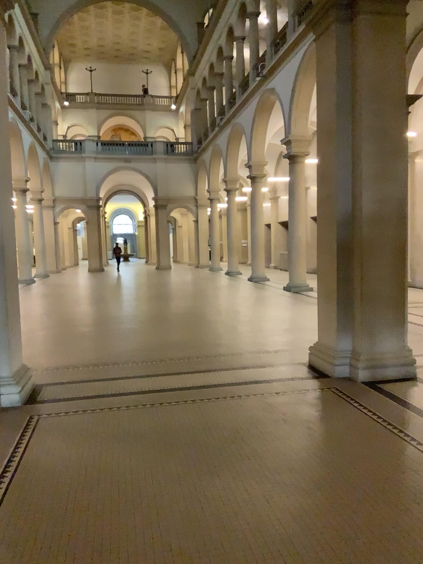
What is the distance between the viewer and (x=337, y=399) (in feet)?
14.8

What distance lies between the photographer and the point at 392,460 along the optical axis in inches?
128

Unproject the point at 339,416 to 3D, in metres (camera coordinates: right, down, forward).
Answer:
(1.12, 1.22, 4.08)

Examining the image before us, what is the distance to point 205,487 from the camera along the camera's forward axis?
2.97 metres

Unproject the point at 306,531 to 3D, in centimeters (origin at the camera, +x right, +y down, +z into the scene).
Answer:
(51, 136, 249)

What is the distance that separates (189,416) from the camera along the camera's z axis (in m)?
4.20

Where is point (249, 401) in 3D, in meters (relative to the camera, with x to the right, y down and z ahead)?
(0.37, 1.22, 4.55)

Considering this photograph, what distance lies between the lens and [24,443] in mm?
3654

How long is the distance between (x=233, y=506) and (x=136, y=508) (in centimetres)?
57

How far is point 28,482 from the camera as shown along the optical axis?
3.07 metres

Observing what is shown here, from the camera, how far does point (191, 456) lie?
134 inches

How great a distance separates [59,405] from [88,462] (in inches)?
49.7

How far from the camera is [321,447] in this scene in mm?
3488

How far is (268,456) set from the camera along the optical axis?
3373 mm
